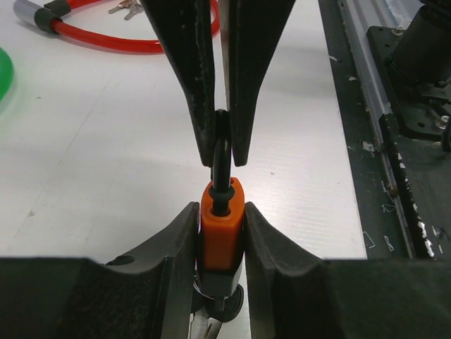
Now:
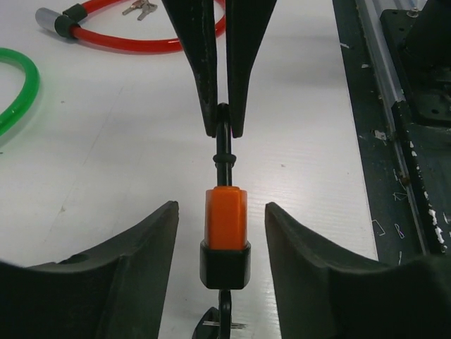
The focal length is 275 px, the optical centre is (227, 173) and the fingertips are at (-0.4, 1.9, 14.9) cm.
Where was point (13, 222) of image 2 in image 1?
out of view
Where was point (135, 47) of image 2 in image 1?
[120, 46]
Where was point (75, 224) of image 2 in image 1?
[45, 230]
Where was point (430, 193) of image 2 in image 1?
[419, 206]
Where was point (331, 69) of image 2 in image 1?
[320, 80]
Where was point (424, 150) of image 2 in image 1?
[412, 162]
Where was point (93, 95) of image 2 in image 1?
[72, 93]
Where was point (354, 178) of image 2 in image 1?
[344, 188]
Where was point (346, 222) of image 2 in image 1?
[336, 233]
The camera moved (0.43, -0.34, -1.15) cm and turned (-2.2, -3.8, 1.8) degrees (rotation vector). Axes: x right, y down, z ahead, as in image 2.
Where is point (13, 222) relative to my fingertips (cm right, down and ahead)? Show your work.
Same point in image 1: out of view, so can't triangulate
Estimated depth ≈ 20.7 cm
Right of the camera ≈ -16.4 cm
Down from the camera ≈ 3.7 cm
From the fingertips = (right, down, depth) − fingertips = (-16.4, 3.7, 20.7) − (-0.4, 1.9, 14.9) = (-16.0, 1.8, 5.8) cm
Is that point where the fingertips would close? no
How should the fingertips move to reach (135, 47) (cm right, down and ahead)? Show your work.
Same point in image 1: (120, 46)
Lens distortion: small
With the camera's turn undone = (120, 46) rotated by (2.2, 3.8, -1.8) degrees = (135, 39)
Disparity in y = 39 − 47 = -8 px, too small to triangulate
Estimated depth ≈ 31.6 cm
Right of the camera = (x − centre x) × depth / focal length = (135 − 227) × 31.6 / 275 = -10.6 cm
Down from the camera = (y − centre y) × depth / focal length = (47 − 173) × 31.6 / 275 = -14.5 cm
From the fingertips = (right, down, depth) − fingertips = (-10.6, -14.5, 31.6) − (-0.4, 1.9, 14.9) = (-10.2, -16.4, 16.7) cm
Is that point where the fingertips would close? no
